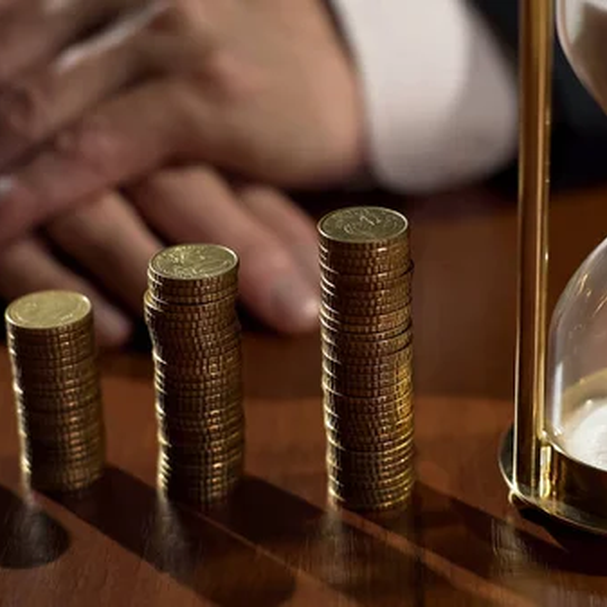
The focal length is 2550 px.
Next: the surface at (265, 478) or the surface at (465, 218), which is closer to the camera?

the surface at (265, 478)

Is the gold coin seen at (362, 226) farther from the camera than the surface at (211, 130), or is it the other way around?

the surface at (211, 130)

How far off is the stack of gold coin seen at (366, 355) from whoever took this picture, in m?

0.612 m

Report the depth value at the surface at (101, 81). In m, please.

0.747 m

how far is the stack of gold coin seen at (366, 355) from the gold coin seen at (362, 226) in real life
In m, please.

0.031 m

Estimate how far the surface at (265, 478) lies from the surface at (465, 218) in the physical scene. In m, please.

0.163 m

